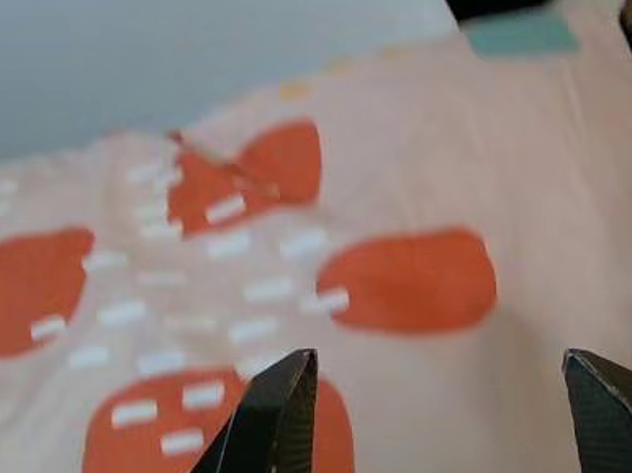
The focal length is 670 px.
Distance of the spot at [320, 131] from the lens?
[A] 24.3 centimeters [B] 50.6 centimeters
[A] 24.3 centimeters
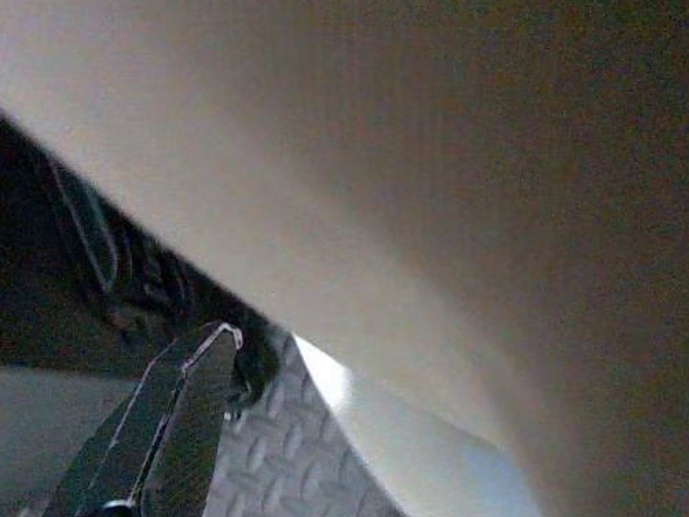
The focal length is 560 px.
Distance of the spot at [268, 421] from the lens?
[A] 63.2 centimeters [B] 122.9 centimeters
[A] 63.2 centimeters
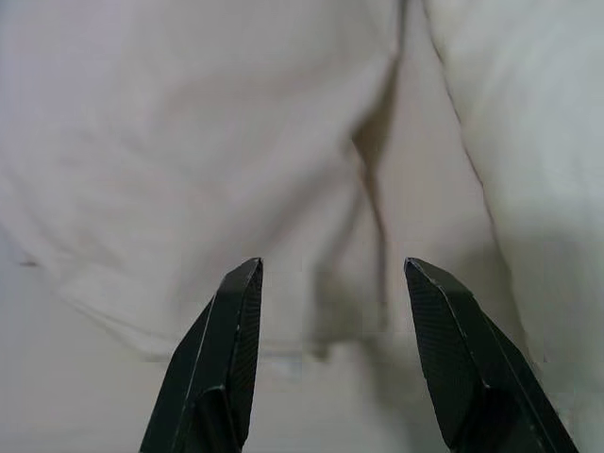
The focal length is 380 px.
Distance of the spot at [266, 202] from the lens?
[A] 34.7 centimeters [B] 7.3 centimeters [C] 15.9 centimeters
[C] 15.9 centimeters
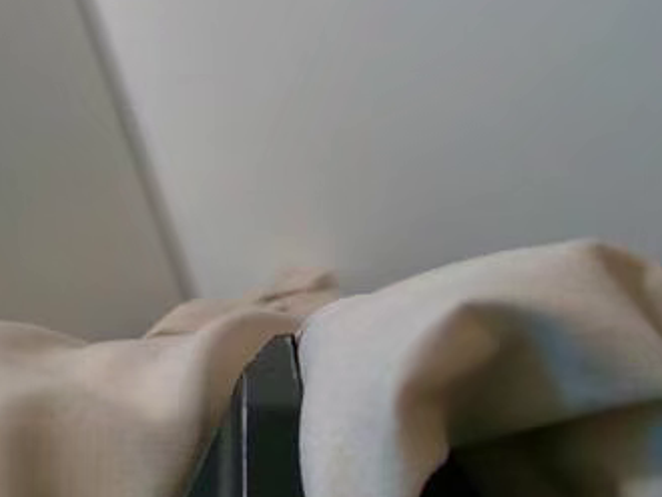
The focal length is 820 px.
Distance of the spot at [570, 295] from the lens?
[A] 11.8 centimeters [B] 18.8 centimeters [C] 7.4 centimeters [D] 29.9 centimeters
[C] 7.4 centimeters
